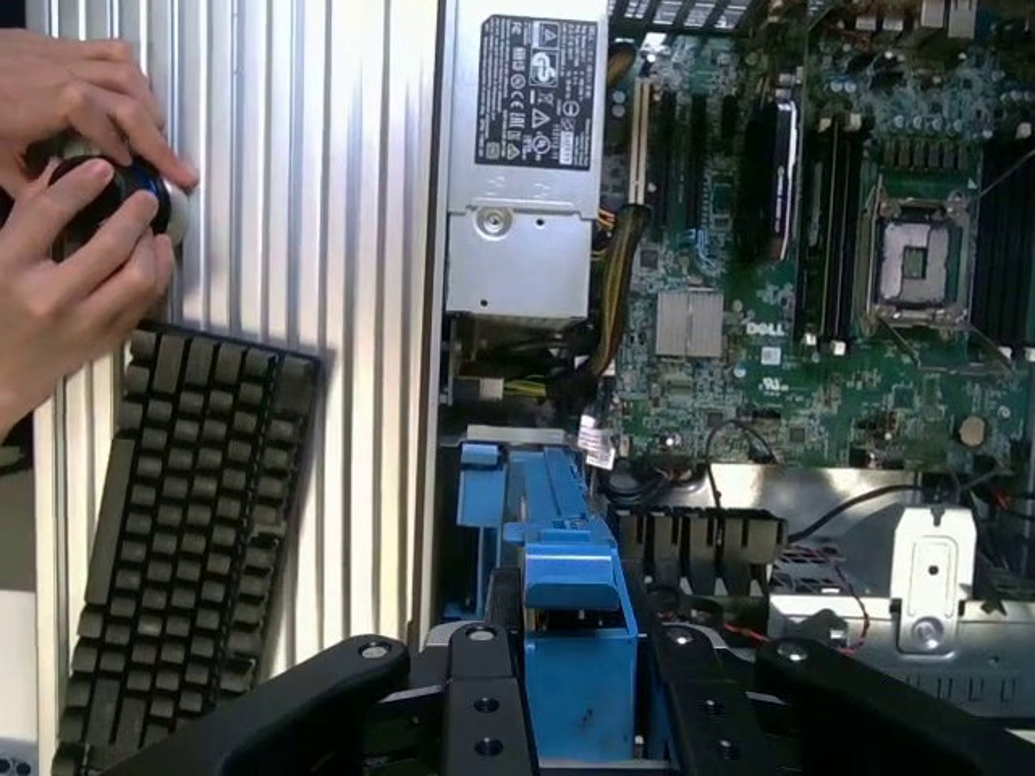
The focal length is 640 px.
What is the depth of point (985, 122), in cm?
43.2
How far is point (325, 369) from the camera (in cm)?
45.2
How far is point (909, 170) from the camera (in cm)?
43.1
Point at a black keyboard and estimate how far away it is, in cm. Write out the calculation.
Position in the image: (217, 408)
Edge pixels: (94, 547), (272, 581)
Apparent span = sqrt((272 - 94)**2 + (581 - 547)**2) = 181 px
True span ~ 11.9 cm
Distance from the camera = focal length * true span / apparent span = 640 * 11.9 / 181 = 42.1 cm
